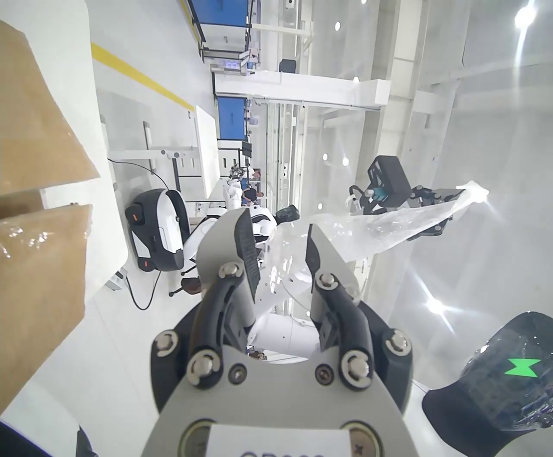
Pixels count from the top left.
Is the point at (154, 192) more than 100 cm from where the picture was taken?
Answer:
Yes
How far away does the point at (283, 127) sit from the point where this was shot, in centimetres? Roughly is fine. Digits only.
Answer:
696
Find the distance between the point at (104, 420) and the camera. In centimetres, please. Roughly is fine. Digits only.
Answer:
112
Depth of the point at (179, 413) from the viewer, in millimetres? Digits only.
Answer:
52
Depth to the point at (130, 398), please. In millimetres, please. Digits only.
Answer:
1418
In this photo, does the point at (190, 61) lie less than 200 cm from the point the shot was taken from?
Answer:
No
